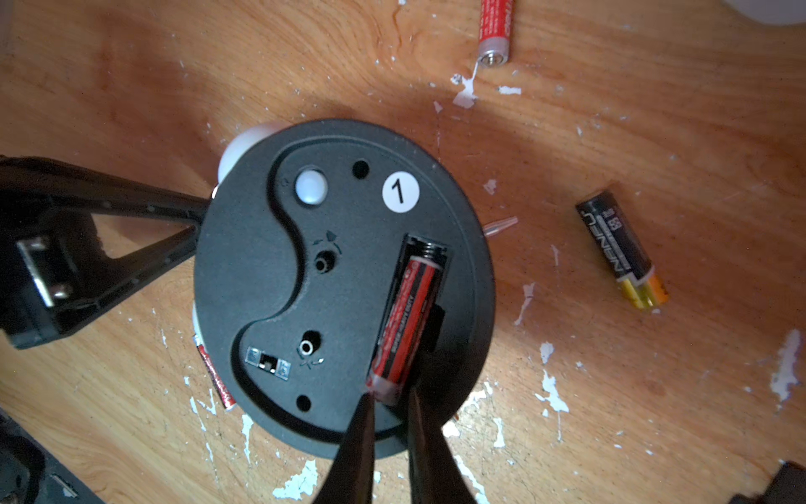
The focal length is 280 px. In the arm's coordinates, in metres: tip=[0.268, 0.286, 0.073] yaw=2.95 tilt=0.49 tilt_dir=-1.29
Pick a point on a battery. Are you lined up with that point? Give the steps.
Battery: pixel (408, 314)
Where the gripper would land: (397, 402)
Error right in the image ≈ 0.004 m
Error up in the image ≈ 0.029 m
Image right, in the arm's axes = (cos(yaw), sin(yaw)) = (cos(2.95), sin(2.95)) = (-0.982, 0.190)
Image up, in the arm's axes = (-sin(yaw), cos(yaw)) = (-0.190, -0.982)
Move = error right * image right + error up * image up = 0.004 * (-0.982, 0.190) + 0.029 * (-0.190, -0.982) = (-0.009, -0.028) m
Target = tip + move = (0.268, 0.286) + (-0.009, -0.028) = (0.259, 0.258) m
Length of the move = sqrt((-0.009)^2 + (-0.028)^2) = 0.029 m
Lined up (within 0.02 m)? 0.029 >= 0.02, so no
